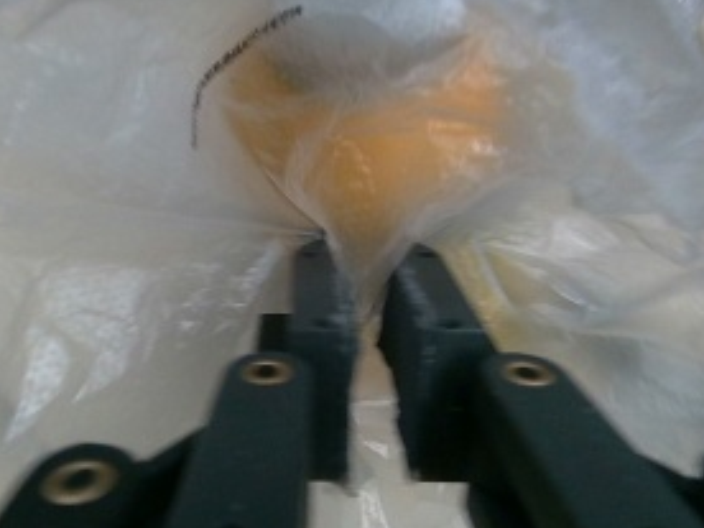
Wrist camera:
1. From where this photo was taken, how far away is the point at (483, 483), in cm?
7.6 cm
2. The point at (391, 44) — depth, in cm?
12.8 cm
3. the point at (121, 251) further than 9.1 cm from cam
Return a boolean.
true
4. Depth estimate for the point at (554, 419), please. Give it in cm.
6.6 cm
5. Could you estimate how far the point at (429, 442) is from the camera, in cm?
8.2 cm
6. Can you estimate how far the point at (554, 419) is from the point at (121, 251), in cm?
17.4 cm
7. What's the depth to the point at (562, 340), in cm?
20.6 cm
